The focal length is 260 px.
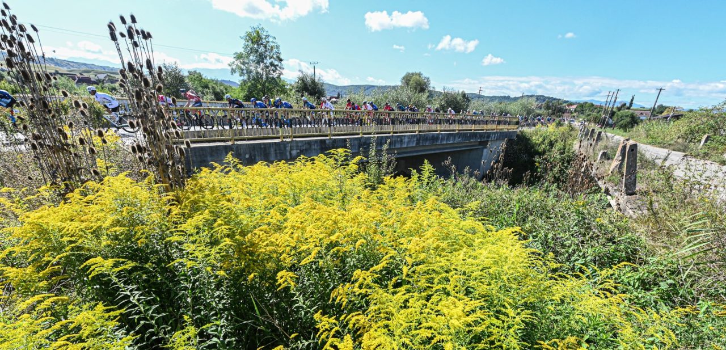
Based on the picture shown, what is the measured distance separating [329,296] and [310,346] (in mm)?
420

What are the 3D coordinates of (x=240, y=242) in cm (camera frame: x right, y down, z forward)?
(-110, 61, 235)

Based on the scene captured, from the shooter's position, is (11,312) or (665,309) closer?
(11,312)

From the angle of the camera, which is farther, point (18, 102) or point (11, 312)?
point (18, 102)

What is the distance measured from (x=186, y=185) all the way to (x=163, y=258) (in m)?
1.31

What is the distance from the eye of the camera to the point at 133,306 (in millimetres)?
2264

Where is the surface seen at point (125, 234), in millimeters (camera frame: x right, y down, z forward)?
(-2188, 548, 2414)

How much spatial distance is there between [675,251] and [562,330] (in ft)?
10.9

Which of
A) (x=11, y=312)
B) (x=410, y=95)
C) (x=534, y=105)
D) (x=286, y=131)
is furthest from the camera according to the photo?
(x=534, y=105)

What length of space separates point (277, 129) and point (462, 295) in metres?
8.23

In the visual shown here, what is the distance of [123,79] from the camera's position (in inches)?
133

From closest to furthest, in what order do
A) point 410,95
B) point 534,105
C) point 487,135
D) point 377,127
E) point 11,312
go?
point 11,312
point 377,127
point 487,135
point 410,95
point 534,105

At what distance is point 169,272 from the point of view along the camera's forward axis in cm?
249

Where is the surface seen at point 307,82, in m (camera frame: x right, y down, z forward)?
(-8.01, -13.38, 38.00)

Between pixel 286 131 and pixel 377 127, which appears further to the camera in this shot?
pixel 377 127

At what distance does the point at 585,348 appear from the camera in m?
1.90

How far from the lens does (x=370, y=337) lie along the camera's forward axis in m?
1.65

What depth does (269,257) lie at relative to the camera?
233 centimetres

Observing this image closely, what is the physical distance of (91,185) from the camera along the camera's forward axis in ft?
10.4

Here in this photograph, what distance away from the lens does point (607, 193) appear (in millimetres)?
7586

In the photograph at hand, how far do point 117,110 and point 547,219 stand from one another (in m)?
15.7

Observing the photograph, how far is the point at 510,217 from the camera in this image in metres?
5.43

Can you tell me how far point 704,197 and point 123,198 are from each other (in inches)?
347
